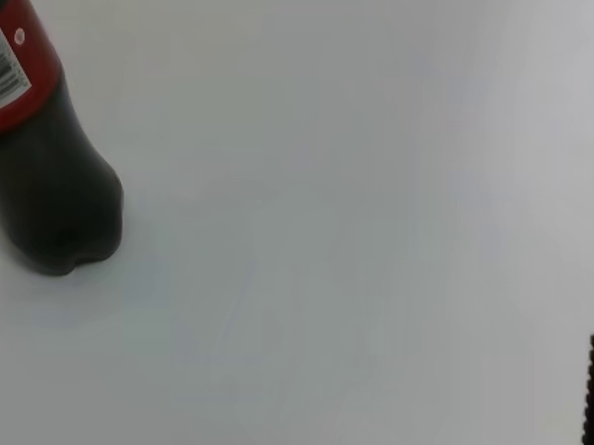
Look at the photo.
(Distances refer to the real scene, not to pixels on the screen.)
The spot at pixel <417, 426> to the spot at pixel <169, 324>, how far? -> My estimate is 11.7 cm.
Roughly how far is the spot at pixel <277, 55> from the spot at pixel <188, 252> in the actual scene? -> About 13.6 cm, straight-line.
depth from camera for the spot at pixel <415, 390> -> It's about 35.4 cm away.
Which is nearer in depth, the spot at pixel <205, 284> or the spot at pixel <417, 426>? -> It looks like the spot at pixel <417, 426> is nearer.
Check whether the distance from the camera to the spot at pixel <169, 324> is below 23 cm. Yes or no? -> no
